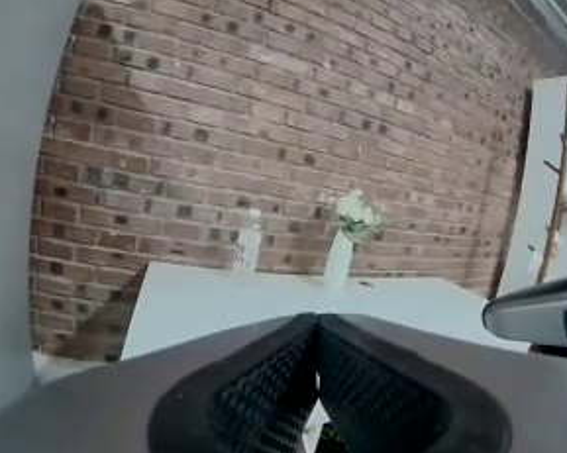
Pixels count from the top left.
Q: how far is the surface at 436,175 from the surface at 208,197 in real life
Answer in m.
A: Just about 0.964 m.
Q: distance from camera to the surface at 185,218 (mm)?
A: Maybe 896 mm.
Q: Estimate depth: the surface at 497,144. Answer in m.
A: Looks like 1.321 m.
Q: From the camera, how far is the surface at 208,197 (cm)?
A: 90.3 cm or so.
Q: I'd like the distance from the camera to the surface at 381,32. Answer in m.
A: Estimated at 0.946 m.
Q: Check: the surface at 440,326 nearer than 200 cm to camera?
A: yes
